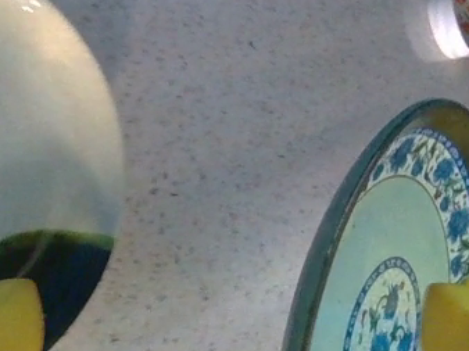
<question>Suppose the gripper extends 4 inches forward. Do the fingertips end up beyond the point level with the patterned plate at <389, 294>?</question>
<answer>yes</answer>
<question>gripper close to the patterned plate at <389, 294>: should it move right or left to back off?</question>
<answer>left</answer>
